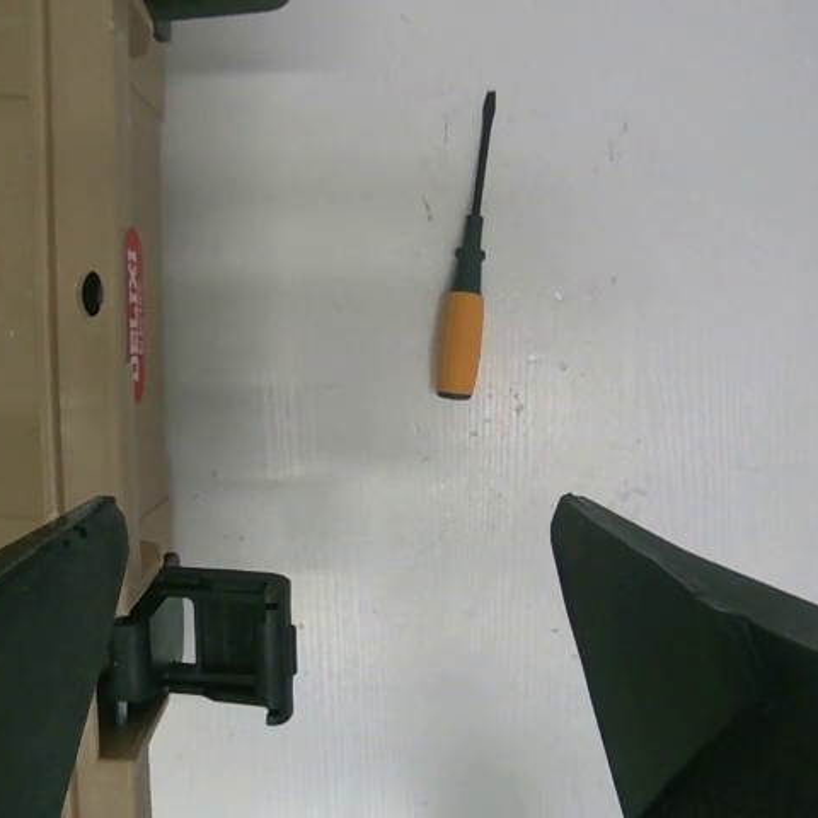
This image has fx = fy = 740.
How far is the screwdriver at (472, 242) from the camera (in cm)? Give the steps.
Real size ≈ 16.1 cm
Opposite edges: (454, 400), (490, 93)
Apparent size = √((490 − 454)² + (400 − 93)²) = 309 px
Distance = focal length × real size / apparent size = 740 × 16.1 / 309 = 38.6 cm
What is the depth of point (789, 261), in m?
0.386
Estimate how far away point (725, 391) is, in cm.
39.4
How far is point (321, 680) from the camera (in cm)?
41.7
